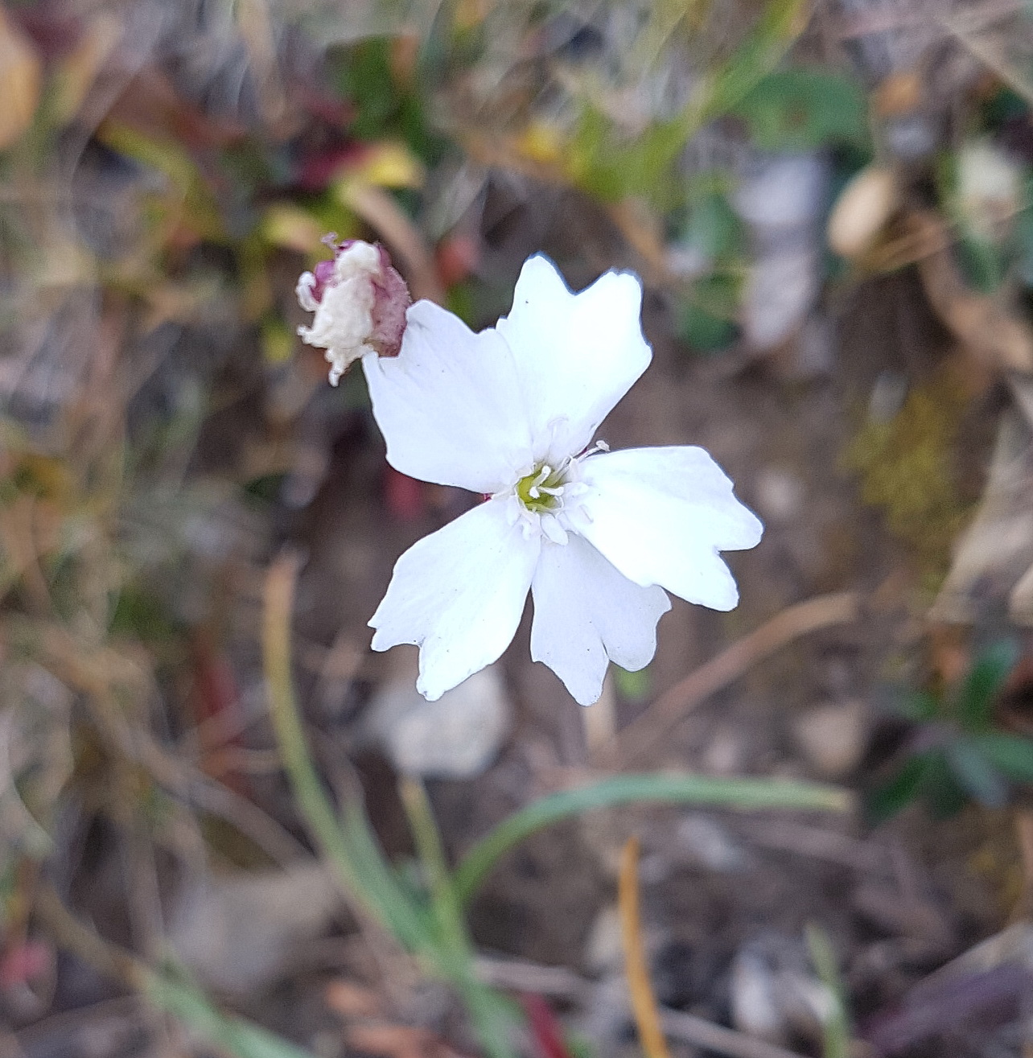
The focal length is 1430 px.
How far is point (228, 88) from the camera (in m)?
0.135
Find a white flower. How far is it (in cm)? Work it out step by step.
Position in the image: (543, 489)
Opposite edges: (524, 267), (590, 701)
Span in the image = sqrt((590 - 524)^2 + (701 - 267)^2) = 439 px
True span: about 2.6 cm
Depth = focal length * true span / span in the image = 1430 * 2.6 / 439 = 8.5 cm
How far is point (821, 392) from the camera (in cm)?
12.4
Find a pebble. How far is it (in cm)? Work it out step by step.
Position in the image: (442, 726)
Opposite edges: (364, 732), (512, 718)
Span in the image = sqrt((512 - 364)^2 + (732 - 718)^2) = 149 px
True span: about 1.3 cm
Depth = focal length * true span / span in the image = 1430 * 1.3 / 149 = 12.5 cm
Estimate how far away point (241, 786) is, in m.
0.139
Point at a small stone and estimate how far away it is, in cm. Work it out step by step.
Position in the image: (251, 923)
Opposite edges: (173, 950), (338, 891)
Span in the image = sqrt((338 - 173)^2 + (950 - 891)^2) = 175 px
True span: about 1.7 cm
Depth = focal length * true span / span in the image = 1430 * 1.7 / 175 = 13.9 cm
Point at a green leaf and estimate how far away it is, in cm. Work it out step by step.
Position in the image: (637, 793)
Opposite edges: (459, 863), (844, 790)
Span in the image = sqrt((844 - 459)^2 + (863 - 790)^2) = 392 px
True span: about 2.8 cm
Depth = focal length * true span / span in the image = 1430 * 2.8 / 392 = 10.2 cm
